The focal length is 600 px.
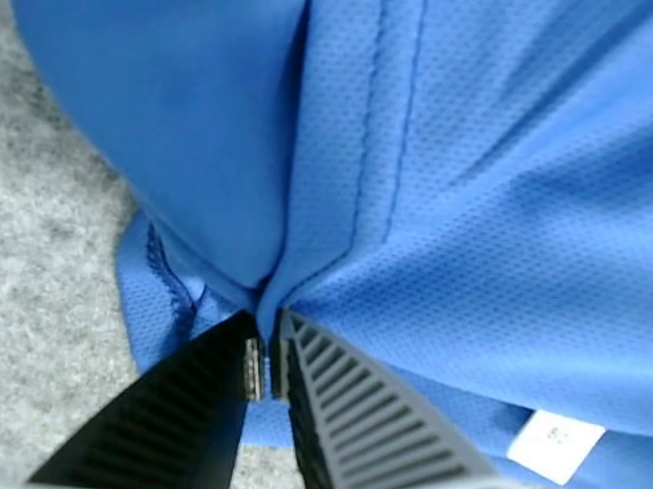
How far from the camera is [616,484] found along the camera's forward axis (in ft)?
0.55

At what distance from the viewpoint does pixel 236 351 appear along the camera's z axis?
0.379 ft

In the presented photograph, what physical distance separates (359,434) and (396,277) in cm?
4.4

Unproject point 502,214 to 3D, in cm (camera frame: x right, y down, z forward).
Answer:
(3.5, -0.6, 12.4)

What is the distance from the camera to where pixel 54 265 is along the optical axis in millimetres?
129

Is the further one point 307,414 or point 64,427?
point 64,427

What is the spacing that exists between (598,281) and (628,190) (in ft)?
0.06

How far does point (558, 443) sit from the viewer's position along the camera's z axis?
0.16m

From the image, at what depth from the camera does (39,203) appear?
12.1 cm

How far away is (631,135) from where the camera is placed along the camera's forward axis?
118 millimetres

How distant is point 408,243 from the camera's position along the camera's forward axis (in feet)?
0.41

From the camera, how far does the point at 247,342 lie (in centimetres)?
12.0

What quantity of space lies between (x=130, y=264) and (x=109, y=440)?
47 millimetres

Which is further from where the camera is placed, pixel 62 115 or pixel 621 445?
pixel 621 445

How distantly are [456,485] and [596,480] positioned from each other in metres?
0.11

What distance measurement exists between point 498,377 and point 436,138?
5.9cm

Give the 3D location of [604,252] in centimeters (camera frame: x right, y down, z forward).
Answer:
(5.6, 0.2, 12.6)

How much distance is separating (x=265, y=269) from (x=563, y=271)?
0.06m

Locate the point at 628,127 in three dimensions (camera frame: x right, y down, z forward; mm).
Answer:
(57, -22, 118)

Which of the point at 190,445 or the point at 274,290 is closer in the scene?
the point at 190,445

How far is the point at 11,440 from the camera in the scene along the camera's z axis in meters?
0.16
